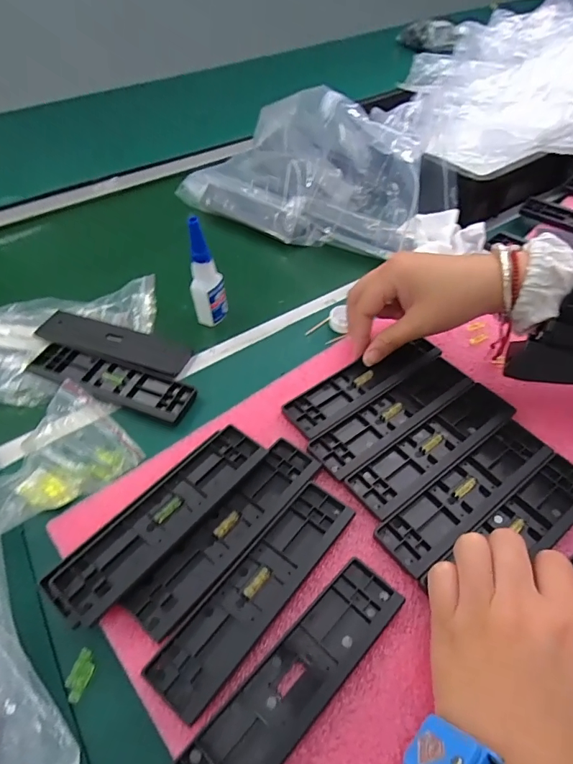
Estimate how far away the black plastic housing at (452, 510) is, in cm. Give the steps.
Edges: (393, 558), (530, 433)
Physical size ≈ 13.9 cm
Size in the image = sqrt((530 - 393)^2 + (558 - 433)^2) = 185 px
Focal length ≈ 430 px
Distance from the camera = focal length * physical size / size in the image = 430 * 13.9 / 185 = 32.3 cm
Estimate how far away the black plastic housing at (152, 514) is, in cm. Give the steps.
Edges: (59, 611), (250, 439)
Physical size ≈ 18.2 cm
Size in the image = sqrt((250 - 59)^2 + (611 - 439)^2) = 257 px
Distance from the camera = focal length * physical size / size in the image = 430 * 18.2 / 257 = 30.5 cm
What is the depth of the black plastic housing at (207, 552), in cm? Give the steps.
Edges: (305, 455), (138, 623)
Physical size ≈ 16.5 cm
Size in the image = sqrt((305 - 138)^2 + (623 - 455)^2) = 237 px
Distance from the camera = focal length * physical size / size in the image = 430 * 16.5 / 237 = 29.9 cm
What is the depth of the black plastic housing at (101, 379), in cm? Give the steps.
Edges: (35, 358), (189, 410)
Physical size ≈ 15.0 cm
Size in the image = sqrt((189 - 35)^2 + (410 - 358)^2) = 163 px
Distance from the camera = focal length * physical size / size in the image = 430 * 15.0 / 163 = 39.6 cm
